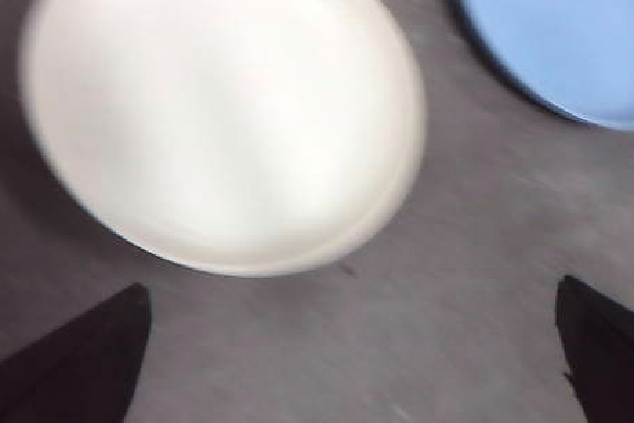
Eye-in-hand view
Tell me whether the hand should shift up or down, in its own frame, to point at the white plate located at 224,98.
Down
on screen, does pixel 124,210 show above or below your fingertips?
Above
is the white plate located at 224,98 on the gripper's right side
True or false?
False
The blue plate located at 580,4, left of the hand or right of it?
Right
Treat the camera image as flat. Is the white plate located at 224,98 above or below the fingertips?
Above
